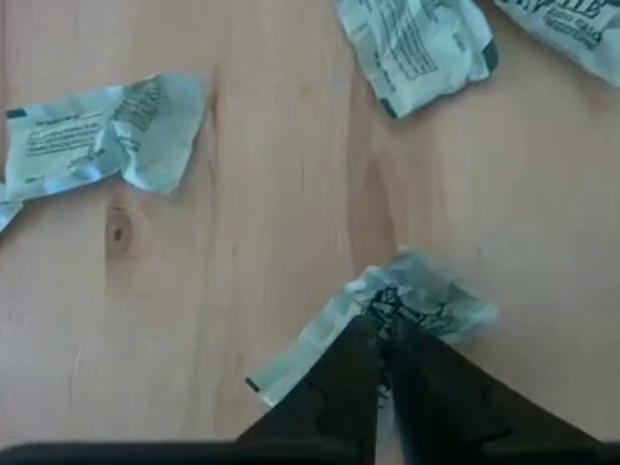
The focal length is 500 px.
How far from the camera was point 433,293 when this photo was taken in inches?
4.31

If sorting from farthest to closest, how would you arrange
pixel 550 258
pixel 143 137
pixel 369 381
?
1. pixel 143 137
2. pixel 550 258
3. pixel 369 381

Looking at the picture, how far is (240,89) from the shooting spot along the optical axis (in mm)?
131

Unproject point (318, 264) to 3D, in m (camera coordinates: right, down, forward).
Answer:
(0.002, 0.008, 0.118)

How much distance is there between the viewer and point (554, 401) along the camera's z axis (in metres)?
0.101

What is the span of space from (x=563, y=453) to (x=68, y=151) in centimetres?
13.2

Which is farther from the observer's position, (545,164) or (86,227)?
(86,227)

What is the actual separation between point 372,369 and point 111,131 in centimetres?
9.0

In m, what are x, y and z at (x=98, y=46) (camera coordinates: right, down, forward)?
(-0.058, -0.052, 0.143)

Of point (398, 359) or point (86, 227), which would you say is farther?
point (86, 227)

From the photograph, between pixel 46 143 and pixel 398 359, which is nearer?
pixel 398 359

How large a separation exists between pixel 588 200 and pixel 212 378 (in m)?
0.095

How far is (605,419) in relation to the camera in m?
0.098

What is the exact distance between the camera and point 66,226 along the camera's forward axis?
13.5 centimetres

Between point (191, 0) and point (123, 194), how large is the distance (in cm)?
5.6

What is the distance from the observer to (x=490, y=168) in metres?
0.113

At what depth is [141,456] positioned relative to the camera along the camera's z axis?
0.115 ft

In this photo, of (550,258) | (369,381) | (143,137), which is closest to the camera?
(369,381)

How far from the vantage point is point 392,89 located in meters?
0.118

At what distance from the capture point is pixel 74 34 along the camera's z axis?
146 mm

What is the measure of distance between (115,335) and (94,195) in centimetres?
3.7

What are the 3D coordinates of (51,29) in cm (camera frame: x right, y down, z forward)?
(-7.4, -5.8, 14.8)

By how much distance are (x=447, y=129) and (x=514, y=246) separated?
3.2 cm
